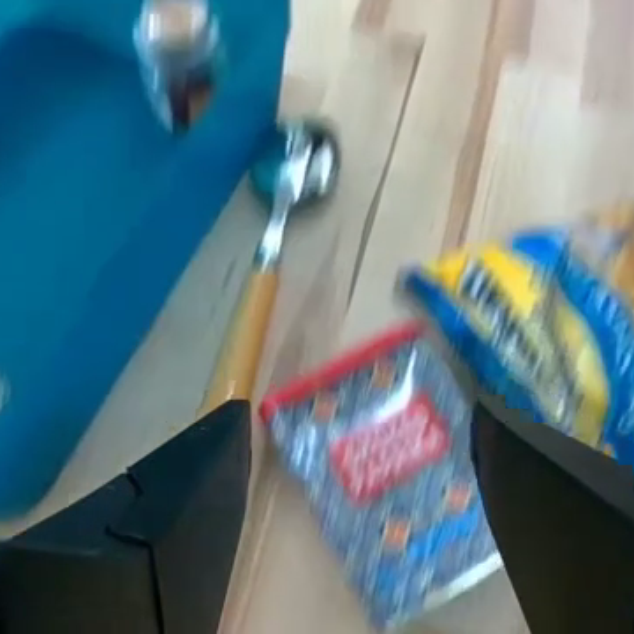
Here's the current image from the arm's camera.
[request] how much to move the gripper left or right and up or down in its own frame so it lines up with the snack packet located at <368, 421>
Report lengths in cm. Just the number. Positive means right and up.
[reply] [0.8, -3.9]
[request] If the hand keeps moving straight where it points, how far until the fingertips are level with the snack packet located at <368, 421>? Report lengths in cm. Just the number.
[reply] 6.8
